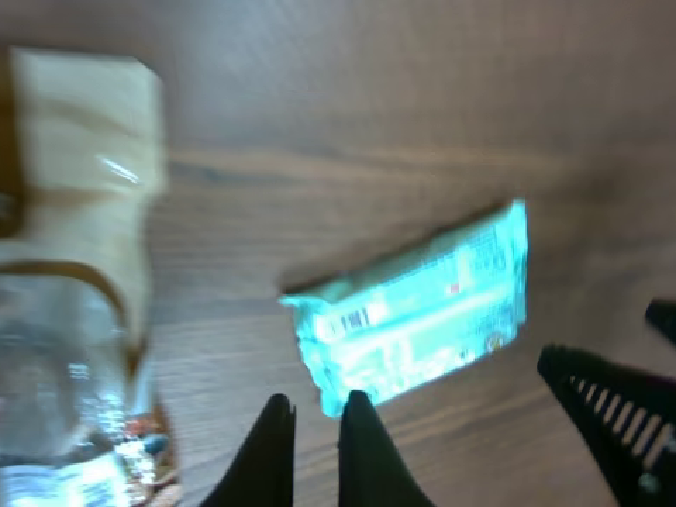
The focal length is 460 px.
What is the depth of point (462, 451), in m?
0.32
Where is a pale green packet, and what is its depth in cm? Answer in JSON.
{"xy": [400, 321], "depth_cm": 23.1}
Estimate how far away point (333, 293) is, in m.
0.23
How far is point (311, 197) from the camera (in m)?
0.22
